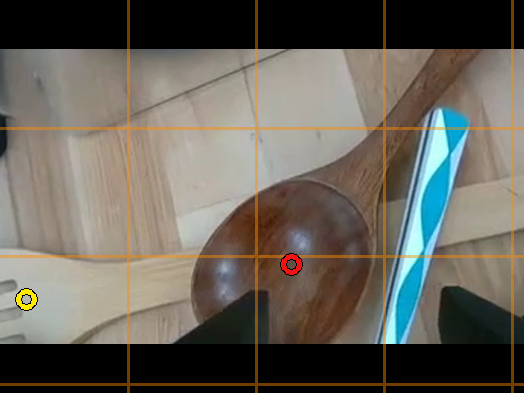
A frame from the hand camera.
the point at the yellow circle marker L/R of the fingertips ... left
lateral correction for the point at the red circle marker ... left
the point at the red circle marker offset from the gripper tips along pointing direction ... 5 cm
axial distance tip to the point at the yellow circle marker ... 9 cm
